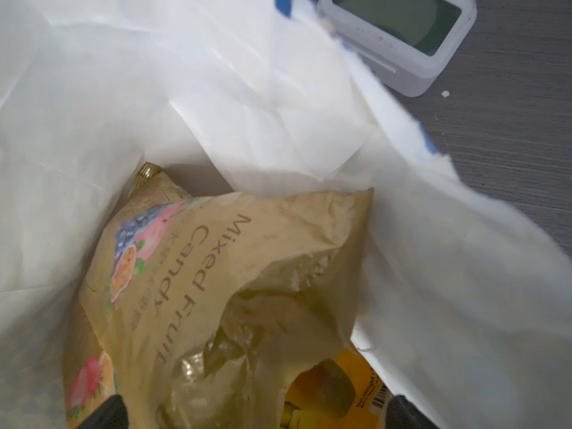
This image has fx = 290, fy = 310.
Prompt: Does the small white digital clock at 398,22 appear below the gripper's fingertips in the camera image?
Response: No.

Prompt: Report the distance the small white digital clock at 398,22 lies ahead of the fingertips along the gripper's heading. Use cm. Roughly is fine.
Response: About 27 centimeters.

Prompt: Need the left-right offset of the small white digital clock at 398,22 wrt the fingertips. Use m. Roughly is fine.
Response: It comes to 0.14 meters right.

